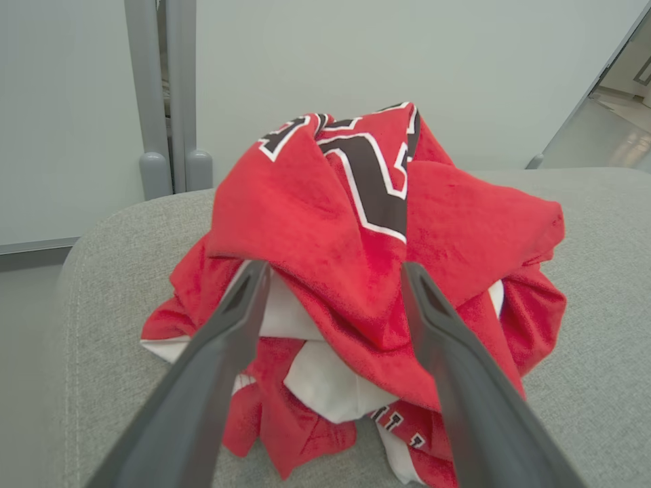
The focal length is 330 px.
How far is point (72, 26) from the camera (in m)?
0.375
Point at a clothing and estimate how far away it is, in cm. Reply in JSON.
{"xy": [314, 214], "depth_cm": 12.9}
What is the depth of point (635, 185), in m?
0.558
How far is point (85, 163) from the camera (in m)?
0.487
